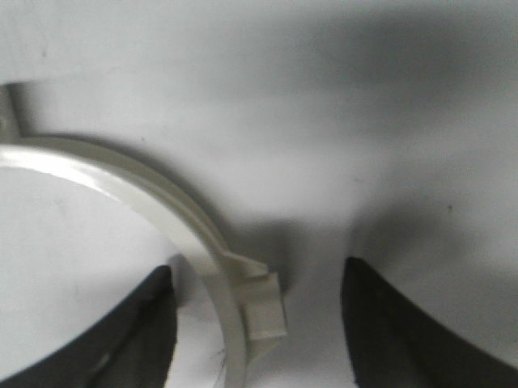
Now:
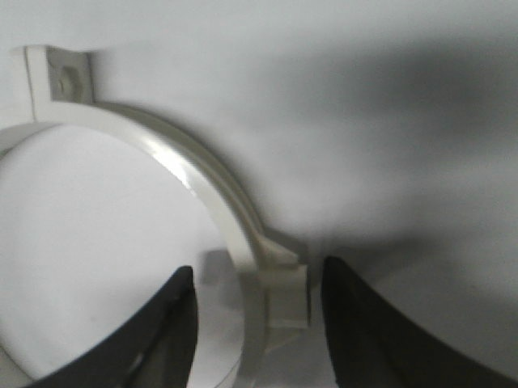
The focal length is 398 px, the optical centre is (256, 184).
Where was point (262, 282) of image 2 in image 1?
moved
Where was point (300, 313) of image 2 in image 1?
moved
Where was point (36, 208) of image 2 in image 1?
out of view
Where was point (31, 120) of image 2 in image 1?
out of view
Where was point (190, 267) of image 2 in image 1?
on the gripper
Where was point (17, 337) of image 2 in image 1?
out of view
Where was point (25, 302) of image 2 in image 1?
out of view
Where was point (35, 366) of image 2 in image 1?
out of view
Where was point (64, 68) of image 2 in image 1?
out of view
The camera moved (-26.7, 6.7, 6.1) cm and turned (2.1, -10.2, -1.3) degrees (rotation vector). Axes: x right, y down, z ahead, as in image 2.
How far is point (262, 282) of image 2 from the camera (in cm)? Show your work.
In image 1: it moved, so can't triangulate
Depth ≈ 11.0 cm
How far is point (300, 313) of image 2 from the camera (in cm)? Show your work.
In image 1: it moved, so can't triangulate
Depth ≈ 11.1 cm
